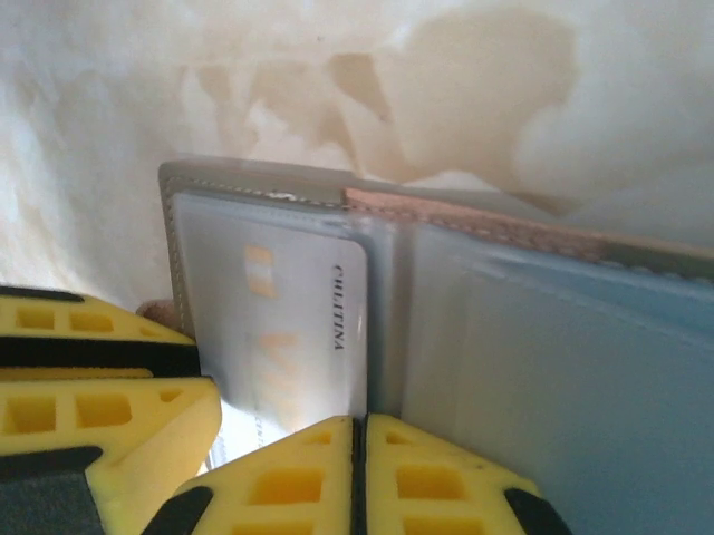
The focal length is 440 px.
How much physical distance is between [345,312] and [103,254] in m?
0.11

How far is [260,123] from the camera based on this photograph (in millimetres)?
90

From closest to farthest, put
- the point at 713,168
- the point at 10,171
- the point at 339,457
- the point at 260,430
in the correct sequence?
1. the point at 713,168
2. the point at 339,457
3. the point at 260,430
4. the point at 10,171

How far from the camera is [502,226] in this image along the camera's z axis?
68 millimetres

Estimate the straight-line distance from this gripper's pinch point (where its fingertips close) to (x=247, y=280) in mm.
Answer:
43

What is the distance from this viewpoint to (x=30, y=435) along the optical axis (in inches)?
2.96

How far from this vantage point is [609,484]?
67mm

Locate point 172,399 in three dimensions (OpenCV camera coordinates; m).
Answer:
(-0.042, 0.029, 0.100)

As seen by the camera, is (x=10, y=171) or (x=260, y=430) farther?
(x=10, y=171)

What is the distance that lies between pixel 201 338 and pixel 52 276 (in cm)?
10.8

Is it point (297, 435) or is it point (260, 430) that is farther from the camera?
point (260, 430)

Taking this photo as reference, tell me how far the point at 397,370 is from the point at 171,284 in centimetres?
7.8

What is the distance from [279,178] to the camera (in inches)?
3.61

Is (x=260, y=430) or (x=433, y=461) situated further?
(x=260, y=430)

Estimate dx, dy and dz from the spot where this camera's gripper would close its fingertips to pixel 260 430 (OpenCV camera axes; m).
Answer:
(-0.025, 0.005, 0.019)

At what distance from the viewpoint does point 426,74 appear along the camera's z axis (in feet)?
0.22

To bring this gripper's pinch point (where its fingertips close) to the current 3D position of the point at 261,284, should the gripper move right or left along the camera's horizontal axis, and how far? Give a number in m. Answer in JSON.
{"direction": "left", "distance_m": 0.022}

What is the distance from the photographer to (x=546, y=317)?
6.6cm

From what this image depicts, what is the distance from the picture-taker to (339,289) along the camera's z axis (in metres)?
0.09

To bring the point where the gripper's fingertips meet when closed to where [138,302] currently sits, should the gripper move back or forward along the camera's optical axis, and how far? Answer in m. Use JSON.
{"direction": "forward", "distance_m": 0.052}

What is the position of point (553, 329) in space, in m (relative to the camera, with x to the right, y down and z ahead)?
(0.030, 0.009, 0.066)

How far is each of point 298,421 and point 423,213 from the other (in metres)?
0.06

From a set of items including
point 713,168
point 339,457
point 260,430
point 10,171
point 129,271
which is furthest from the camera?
point 10,171

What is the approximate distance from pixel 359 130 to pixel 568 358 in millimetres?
51

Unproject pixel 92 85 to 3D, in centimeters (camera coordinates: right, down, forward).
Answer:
(-7.4, -5.2, 12.1)

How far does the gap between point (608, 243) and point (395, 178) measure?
3.5 centimetres

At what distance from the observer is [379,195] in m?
0.08
